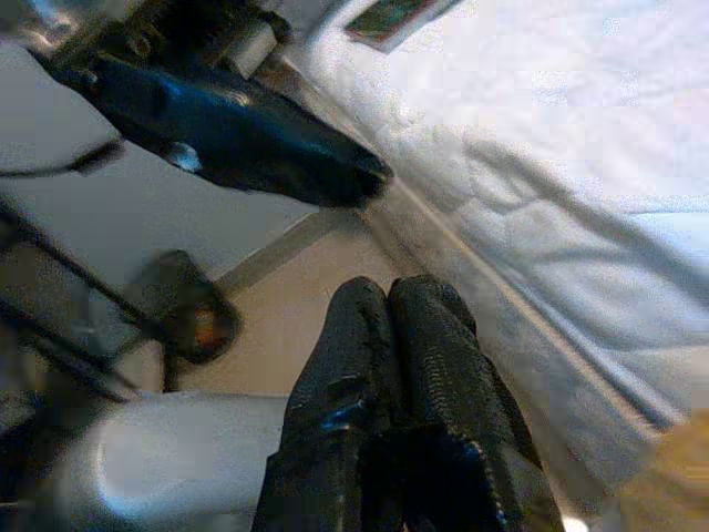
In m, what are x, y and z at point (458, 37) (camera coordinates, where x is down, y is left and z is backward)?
(-0.251, -0.114, -0.493)

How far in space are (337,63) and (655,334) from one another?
0.61 metres

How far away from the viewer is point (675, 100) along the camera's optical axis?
0.29m

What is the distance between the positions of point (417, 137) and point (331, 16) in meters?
0.45

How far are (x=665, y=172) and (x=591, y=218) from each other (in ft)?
0.15

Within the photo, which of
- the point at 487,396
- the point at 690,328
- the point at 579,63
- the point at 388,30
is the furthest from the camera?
the point at 388,30

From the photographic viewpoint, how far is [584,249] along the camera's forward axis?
0.28 metres

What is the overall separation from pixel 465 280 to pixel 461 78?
0.20 m

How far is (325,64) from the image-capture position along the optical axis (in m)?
0.75

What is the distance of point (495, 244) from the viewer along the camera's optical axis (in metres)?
0.37

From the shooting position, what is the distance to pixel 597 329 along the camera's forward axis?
0.907 ft

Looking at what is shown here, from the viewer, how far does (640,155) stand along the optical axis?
0.891 ft

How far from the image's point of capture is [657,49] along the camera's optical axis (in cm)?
32.3

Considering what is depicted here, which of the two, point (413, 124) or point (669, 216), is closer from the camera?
point (669, 216)

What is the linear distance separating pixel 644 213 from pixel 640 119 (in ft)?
0.27

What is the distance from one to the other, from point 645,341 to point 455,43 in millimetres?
376

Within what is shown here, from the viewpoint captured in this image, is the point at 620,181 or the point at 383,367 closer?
the point at 383,367

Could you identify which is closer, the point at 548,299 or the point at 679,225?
the point at 679,225

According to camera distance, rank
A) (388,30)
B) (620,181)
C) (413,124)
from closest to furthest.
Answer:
(620,181)
(413,124)
(388,30)

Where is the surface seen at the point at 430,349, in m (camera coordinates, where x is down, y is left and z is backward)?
(0.013, -0.011, -0.067)

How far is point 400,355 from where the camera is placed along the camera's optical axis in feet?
0.23

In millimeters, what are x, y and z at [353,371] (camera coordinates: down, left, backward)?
(15, 0, -63)

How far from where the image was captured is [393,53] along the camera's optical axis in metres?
0.56
